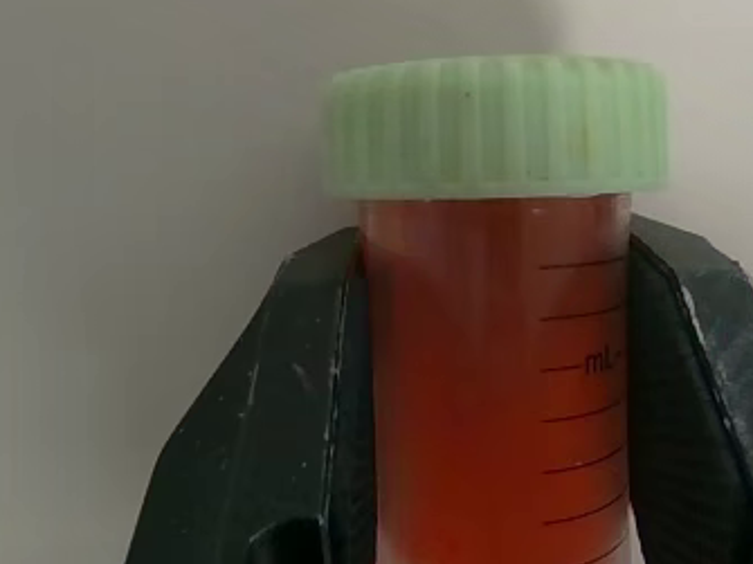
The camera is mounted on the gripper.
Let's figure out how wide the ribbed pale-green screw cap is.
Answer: 12 mm
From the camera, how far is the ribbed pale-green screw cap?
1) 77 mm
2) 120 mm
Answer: 1) 77 mm
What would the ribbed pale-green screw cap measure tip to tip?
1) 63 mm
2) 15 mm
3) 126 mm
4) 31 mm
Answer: 4) 31 mm
